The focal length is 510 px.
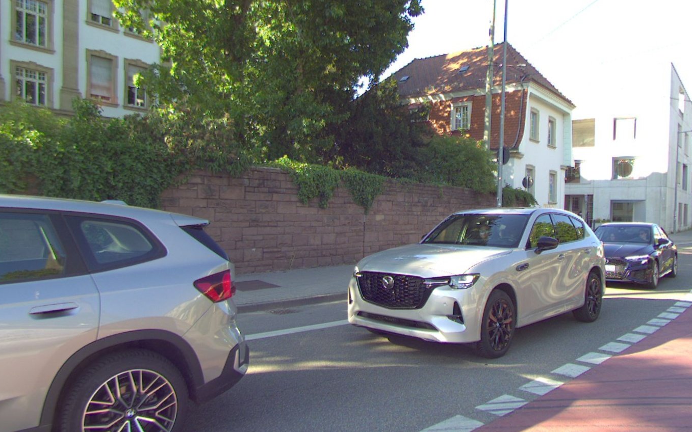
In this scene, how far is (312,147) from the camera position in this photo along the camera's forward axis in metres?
17.2

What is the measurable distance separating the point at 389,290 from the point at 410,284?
0.25m

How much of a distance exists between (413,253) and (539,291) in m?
1.68

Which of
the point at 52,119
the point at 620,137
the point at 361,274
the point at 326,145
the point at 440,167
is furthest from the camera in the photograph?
the point at 620,137

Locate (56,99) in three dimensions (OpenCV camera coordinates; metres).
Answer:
(-16.01, -6.23, 28.37)

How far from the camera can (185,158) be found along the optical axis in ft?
34.2

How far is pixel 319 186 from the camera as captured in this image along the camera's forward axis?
42.6 ft

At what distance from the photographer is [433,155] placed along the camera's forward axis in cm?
2113

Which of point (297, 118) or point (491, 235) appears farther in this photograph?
point (297, 118)

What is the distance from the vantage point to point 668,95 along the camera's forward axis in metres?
40.5

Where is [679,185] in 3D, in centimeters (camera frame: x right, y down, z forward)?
(2848, -251, 4265)

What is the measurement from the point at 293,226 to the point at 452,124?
17.8 m

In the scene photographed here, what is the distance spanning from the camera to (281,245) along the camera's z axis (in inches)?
484

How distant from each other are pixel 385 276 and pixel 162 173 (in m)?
6.16

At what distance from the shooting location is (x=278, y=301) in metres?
8.84

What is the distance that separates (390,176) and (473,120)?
13.4 meters

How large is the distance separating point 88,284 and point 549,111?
3007 cm

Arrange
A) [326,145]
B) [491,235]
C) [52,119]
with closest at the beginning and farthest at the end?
[491,235]
[52,119]
[326,145]

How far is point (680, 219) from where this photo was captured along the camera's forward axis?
1774 inches

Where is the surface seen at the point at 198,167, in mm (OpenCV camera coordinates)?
(-3086, -975, 10699)

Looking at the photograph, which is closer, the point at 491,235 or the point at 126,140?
the point at 491,235

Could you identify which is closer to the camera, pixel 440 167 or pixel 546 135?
pixel 440 167

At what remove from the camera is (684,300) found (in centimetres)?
903
